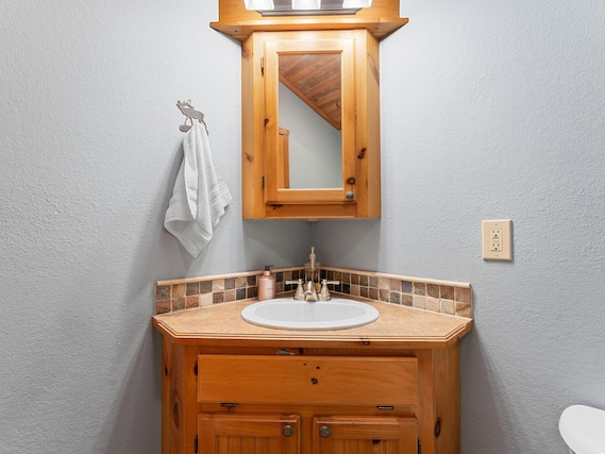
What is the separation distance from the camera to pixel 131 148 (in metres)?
1.04

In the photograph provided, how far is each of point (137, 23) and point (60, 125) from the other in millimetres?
450

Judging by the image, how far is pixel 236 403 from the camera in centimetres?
87

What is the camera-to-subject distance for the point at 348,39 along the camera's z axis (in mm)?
1183

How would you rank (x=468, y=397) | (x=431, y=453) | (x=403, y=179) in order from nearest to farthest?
(x=431, y=453), (x=468, y=397), (x=403, y=179)

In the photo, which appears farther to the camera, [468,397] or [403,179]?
[403,179]

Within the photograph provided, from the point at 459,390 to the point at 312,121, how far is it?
107cm

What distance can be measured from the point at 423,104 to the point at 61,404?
1494mm

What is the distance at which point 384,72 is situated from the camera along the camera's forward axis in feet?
4.02

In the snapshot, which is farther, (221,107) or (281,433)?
(221,107)

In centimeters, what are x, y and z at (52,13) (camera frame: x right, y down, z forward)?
(-73, -62, 91)

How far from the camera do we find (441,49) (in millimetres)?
1079

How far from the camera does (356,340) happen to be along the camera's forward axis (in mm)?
824

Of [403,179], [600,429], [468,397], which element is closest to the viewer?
[600,429]

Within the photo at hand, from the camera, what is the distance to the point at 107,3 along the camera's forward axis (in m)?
1.01

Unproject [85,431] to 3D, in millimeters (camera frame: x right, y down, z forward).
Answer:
(-651, 613, 939)

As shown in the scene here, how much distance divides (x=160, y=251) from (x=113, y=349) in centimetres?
34

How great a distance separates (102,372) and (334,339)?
737 millimetres

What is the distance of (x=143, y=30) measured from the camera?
3.53 feet

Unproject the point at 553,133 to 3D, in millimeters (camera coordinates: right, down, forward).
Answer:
(679, -253, 848)

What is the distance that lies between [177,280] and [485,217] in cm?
105

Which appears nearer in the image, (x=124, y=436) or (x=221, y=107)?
(x=124, y=436)

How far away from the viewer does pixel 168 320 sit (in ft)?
3.35
